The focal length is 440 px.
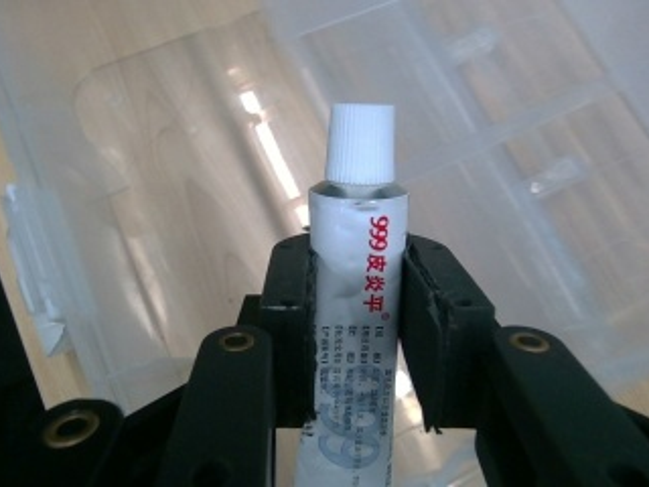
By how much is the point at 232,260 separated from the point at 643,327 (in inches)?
10.64

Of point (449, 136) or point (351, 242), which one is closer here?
point (351, 242)

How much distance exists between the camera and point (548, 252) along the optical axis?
0.293m

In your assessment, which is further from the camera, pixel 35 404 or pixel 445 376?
pixel 35 404

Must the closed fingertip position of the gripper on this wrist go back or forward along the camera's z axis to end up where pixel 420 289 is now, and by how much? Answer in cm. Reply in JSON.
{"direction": "back", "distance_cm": 2.6}

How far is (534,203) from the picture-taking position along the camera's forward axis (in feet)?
0.986

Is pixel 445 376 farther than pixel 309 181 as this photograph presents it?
No

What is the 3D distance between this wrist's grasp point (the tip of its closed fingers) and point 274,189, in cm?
18.6

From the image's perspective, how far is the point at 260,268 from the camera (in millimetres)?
276

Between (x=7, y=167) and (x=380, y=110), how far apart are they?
0.281 m

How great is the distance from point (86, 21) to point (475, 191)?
29.7 cm

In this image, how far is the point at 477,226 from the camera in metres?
0.293

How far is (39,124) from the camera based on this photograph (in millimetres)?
285

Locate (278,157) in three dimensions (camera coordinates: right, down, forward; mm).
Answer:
(-30, -58, 294)

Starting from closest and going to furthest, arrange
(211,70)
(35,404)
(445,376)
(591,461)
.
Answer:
(591,461)
(445,376)
(35,404)
(211,70)

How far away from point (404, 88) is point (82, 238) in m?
0.237

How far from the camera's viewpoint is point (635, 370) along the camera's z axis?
0.922ft

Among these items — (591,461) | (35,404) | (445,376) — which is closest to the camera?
(591,461)

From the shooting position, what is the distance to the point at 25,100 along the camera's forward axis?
288 mm

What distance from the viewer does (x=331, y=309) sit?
0.310ft

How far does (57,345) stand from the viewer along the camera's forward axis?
0.254 meters

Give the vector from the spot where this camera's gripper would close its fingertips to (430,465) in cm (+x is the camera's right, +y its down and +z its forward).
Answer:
(5.5, 12.3, 14.5)

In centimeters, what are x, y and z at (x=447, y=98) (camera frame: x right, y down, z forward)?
(8.7, -10.3, 31.4)

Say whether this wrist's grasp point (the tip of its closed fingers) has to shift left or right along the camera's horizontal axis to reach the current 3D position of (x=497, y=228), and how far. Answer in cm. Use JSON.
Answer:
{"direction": "right", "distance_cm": 10.8}

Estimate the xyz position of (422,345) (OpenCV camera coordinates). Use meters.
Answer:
(0.019, 0.020, 0.085)

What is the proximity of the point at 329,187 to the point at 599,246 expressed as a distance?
27.3 centimetres
